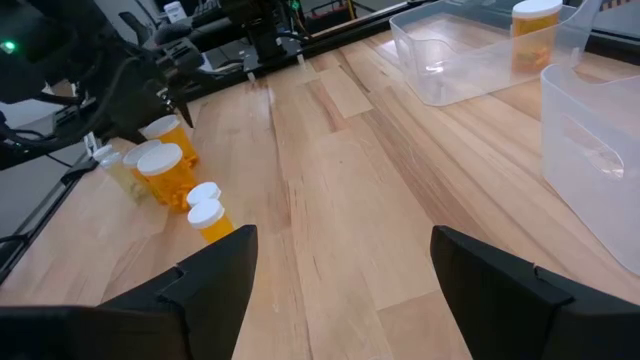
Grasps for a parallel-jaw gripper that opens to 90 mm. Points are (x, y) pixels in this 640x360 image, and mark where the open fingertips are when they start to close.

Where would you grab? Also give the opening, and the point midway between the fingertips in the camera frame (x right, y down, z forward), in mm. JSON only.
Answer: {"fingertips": [[192, 237], [246, 214]], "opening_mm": 47, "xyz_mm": [-82, 36, 268]}

